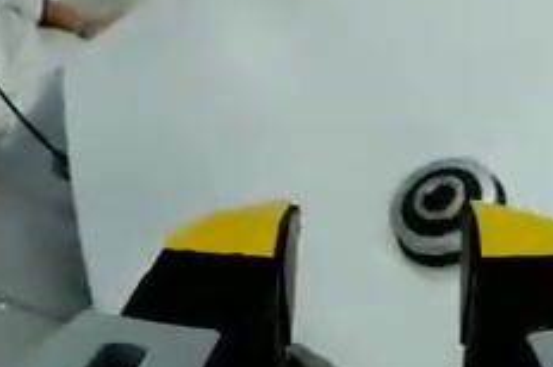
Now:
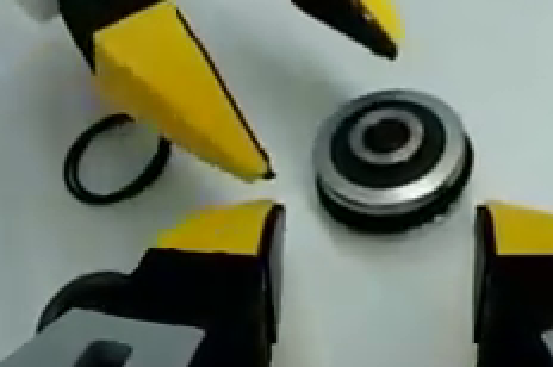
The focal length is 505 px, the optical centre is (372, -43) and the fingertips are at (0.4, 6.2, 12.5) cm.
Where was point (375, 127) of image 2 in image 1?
[430, 193]
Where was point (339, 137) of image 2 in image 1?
[406, 205]
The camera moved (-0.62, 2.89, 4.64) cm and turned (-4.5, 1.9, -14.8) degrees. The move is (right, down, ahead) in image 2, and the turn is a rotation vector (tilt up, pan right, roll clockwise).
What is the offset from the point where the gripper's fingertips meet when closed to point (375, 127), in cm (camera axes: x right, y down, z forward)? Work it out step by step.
In image 1: (430, 193)
Lens distortion: too large to triangulate
Depth ~ 13.2 cm
Right of the camera ~ 0.1 cm
Down from the camera ~ 4.6 cm
From the fingertips = (right, down, depth) - fingertips = (0.1, 4.6, 13.2) - (0.4, 6.2, 12.5) = (-0.3, -1.6, 0.7) cm
Is that point where the fingertips would close? maybe
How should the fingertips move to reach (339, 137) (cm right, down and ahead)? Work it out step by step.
In image 1: (406, 205)
Lens distortion: too large to triangulate
Depth ~ 13.3 cm
Right of the camera ~ -0.9 cm
Down from the camera ~ 4.9 cm
From the fingertips = (right, down, depth) - fingertips = (-0.9, 4.9, 13.3) - (0.4, 6.2, 12.5) = (-1.3, -1.3, 0.8) cm
Is that point where the fingertips would close? maybe
